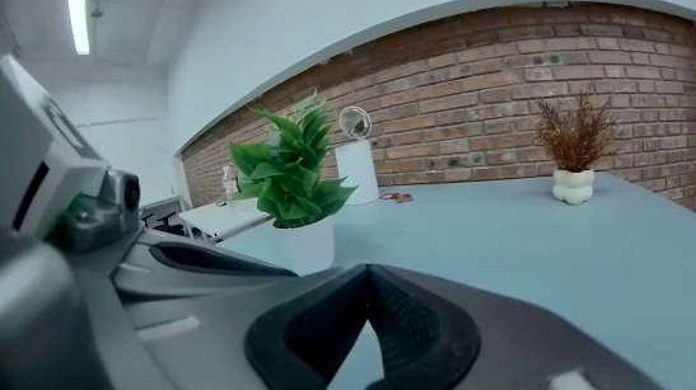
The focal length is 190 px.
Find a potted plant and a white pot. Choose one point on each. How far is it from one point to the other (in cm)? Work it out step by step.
Potted plant: at (280, 170), depth ≈ 24.5 cm
White pot: at (308, 248), depth ≈ 28.0 cm
Gap in the image plane ≈ 12.3 cm
Depth gap = 28.0 - 24.5 = 3.5 cm
Straight-line distance = √(gap in the image plane² + depth gap²) = √(12.3² + 3.5²) = 12.8 cm
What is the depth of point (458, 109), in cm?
67.3
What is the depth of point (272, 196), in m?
0.243
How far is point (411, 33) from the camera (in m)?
0.684
